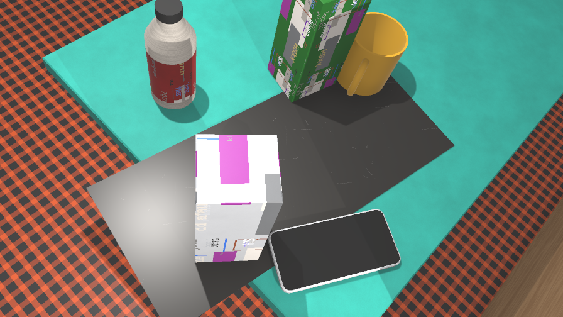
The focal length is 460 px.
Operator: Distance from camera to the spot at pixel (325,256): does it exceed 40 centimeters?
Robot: yes
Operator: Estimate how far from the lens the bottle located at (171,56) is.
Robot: approximately 53.2 centimeters
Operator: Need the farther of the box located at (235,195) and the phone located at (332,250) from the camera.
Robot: the phone
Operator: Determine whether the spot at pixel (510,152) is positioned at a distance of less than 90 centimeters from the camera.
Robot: yes
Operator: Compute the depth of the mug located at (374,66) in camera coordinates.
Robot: approximately 63.2 centimeters
